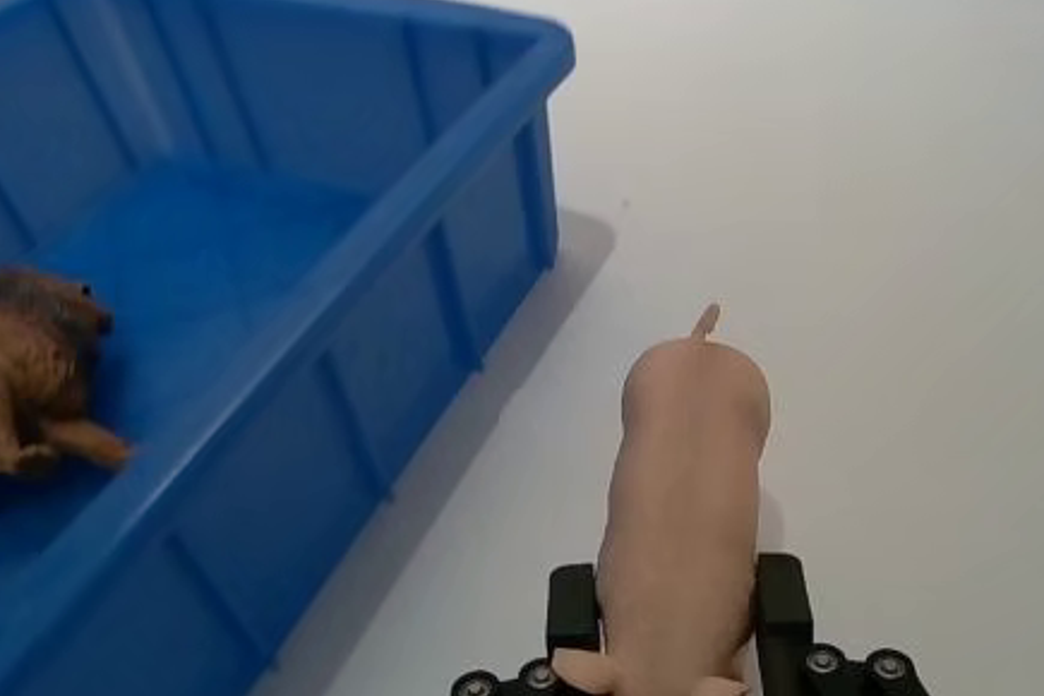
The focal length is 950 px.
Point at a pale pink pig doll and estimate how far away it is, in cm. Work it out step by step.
Location: (690, 469)
Endpoints: (603, 543), (754, 555)
Apparent size = sqrt((754 - 603)^2 + (555 - 543)^2) = 151 px
Actual size: about 2.7 cm
Depth = focal length * actual size / apparent size = 950 * 2.7 / 151 = 17.0 cm
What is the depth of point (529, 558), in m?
0.224
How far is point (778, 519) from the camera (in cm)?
23.1
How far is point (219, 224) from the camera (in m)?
0.311
